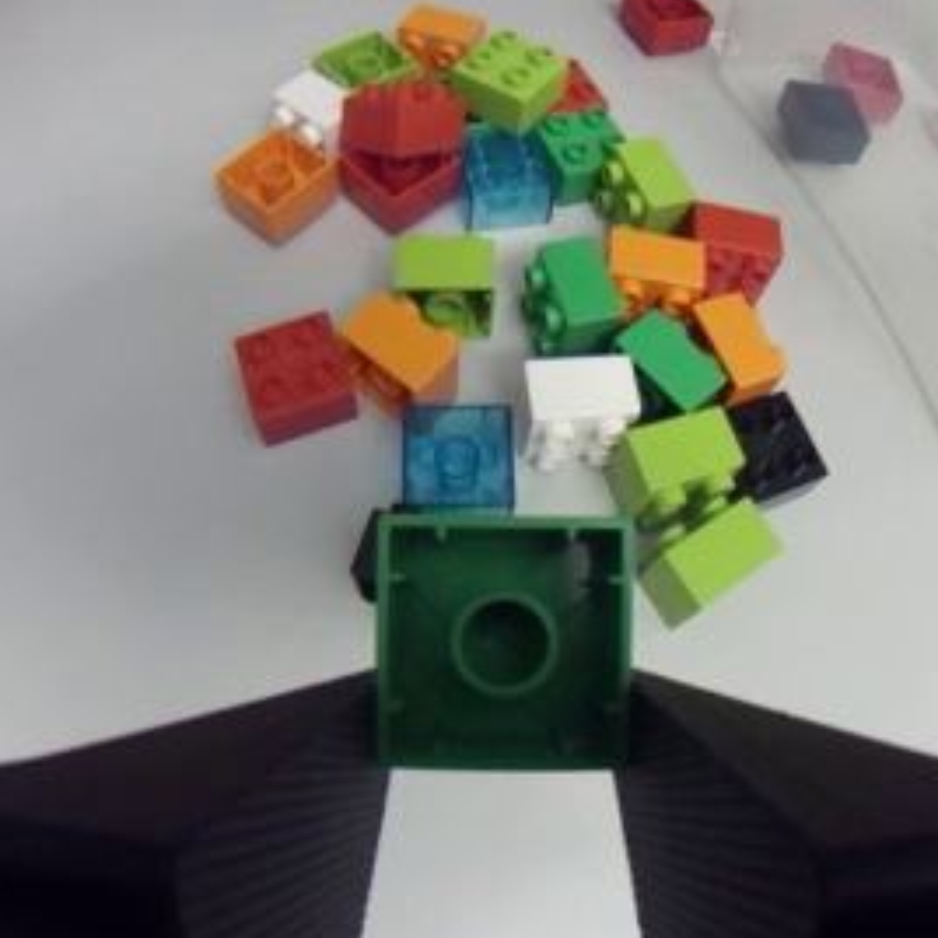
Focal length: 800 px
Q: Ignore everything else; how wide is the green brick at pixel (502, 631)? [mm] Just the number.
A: 32
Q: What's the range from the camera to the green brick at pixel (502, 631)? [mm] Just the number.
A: 102
